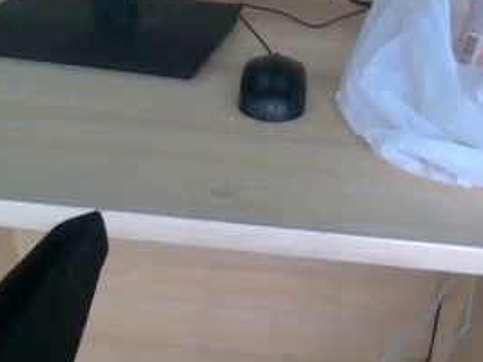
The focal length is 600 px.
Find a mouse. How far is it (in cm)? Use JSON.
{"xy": [271, 100], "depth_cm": 43.3}
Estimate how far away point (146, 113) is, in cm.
43.0
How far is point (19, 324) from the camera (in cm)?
9.1
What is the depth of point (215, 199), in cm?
34.3
